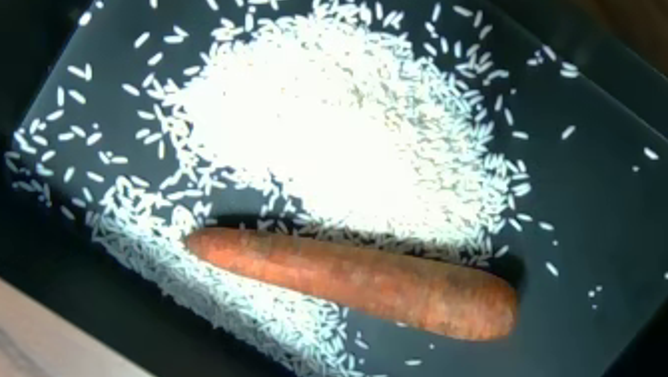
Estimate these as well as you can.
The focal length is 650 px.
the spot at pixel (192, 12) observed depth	0.26m.
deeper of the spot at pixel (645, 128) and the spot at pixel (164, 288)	The spot at pixel (164, 288).
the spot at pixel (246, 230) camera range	0.26m.
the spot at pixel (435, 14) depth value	0.24m.
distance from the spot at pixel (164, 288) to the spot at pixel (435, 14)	0.15m.
